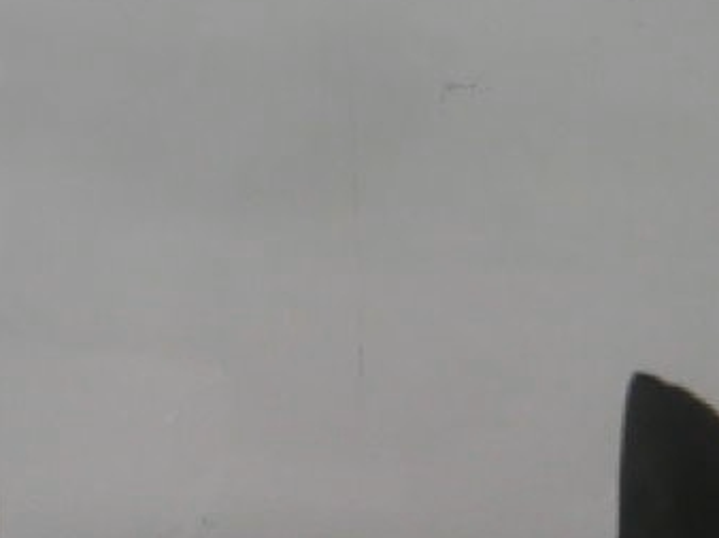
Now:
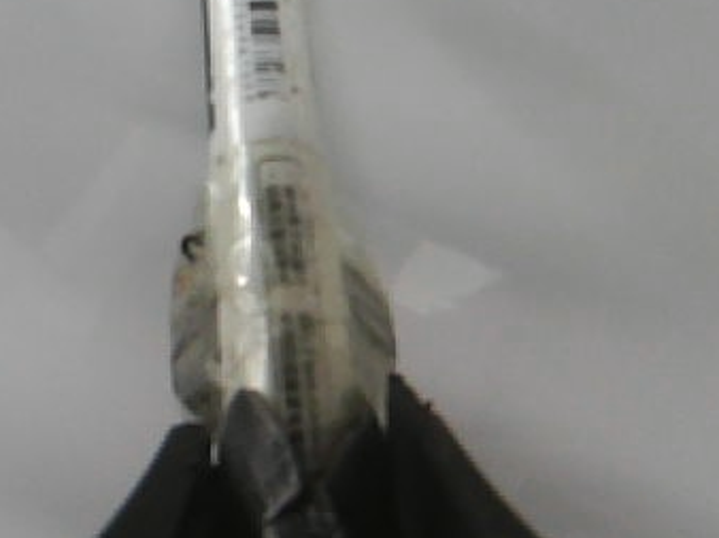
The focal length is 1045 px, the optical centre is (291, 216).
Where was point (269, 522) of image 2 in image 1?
on the gripper
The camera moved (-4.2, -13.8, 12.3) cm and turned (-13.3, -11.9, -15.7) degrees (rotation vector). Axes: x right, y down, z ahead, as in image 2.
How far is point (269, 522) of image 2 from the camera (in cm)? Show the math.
Same point in image 1: it moves with the camera, so can't triangulate
Depth by eye ≈ 9.0 cm
